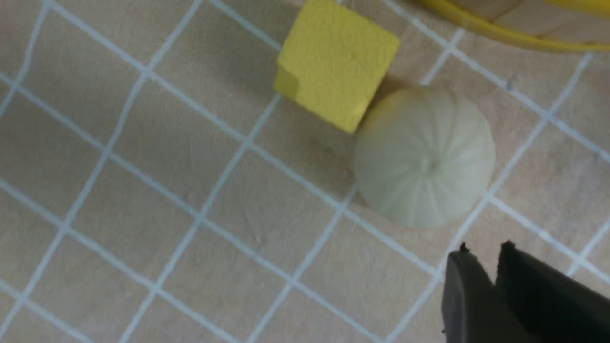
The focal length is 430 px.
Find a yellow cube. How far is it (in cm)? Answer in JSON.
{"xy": [340, 50], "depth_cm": 15.9}
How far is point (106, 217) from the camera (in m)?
0.219
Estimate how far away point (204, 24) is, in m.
0.204
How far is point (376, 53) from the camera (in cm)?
15.8
